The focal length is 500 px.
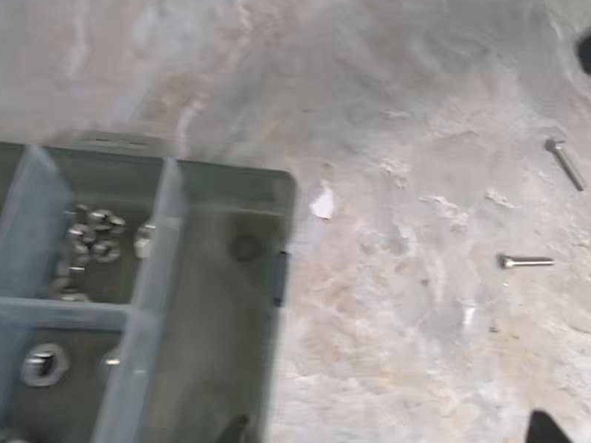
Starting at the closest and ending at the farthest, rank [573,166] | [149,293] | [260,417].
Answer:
[149,293] < [260,417] < [573,166]

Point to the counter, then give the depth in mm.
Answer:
[384,40], 357 mm

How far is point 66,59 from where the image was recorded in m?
0.354

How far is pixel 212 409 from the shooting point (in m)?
0.284

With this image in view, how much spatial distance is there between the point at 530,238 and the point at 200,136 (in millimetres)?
225

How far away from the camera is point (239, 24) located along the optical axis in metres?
0.363

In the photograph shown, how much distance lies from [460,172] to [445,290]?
0.249ft

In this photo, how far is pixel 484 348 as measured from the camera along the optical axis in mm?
292

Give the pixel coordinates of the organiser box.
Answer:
(223, 175)

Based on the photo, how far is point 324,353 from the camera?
296mm

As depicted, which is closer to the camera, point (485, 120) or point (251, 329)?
point (251, 329)

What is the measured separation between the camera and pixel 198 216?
1.032 feet

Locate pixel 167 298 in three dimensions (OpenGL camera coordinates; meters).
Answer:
(-0.065, -0.036, -0.297)

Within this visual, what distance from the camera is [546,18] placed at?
0.362 metres

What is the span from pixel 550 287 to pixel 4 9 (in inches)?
15.87

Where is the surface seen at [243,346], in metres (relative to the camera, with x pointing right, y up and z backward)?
(-0.025, -0.061, -0.293)

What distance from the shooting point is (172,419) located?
11.12 inches

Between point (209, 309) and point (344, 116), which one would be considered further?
point (344, 116)

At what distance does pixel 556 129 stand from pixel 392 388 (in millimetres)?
205
